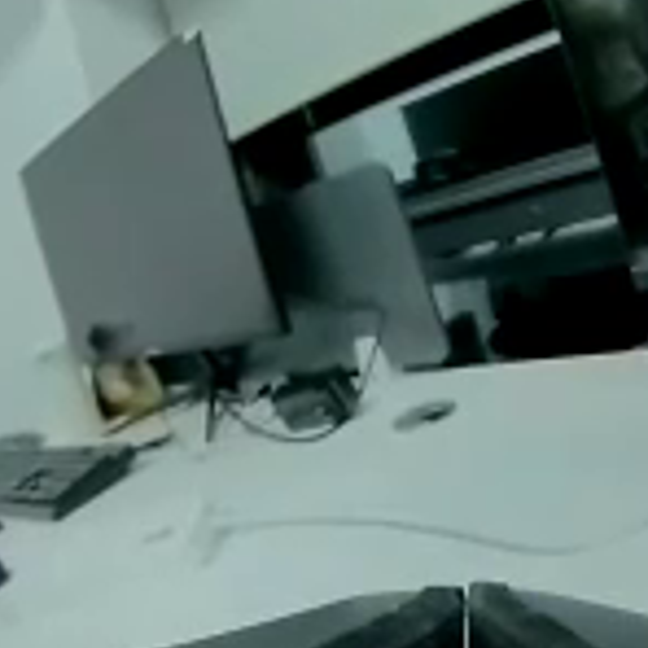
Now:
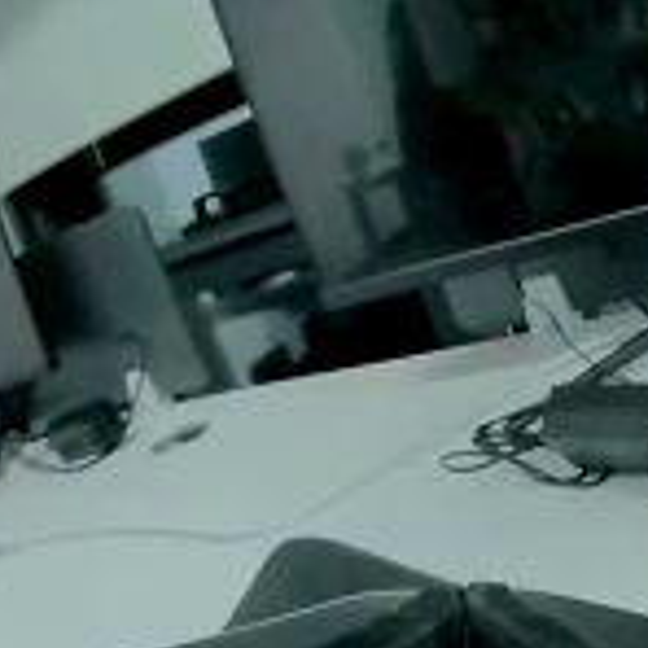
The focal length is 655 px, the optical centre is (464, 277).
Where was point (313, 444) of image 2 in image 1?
[598, 438]
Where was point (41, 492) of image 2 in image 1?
[265, 460]
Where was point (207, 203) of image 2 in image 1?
[429, 167]
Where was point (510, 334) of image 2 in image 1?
out of view
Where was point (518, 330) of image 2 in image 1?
out of view
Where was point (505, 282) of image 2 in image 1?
out of view
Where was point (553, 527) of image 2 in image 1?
out of view
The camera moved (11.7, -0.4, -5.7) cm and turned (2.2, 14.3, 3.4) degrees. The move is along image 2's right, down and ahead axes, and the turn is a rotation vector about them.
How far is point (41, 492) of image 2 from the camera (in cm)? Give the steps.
In image 1: (265, 460)
Lens distortion: too large to triangulate
Depth ≈ 61.7 cm
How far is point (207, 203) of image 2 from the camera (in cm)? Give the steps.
In image 1: (429, 167)
Lens distortion: too large to triangulate
Depth ≈ 112.9 cm
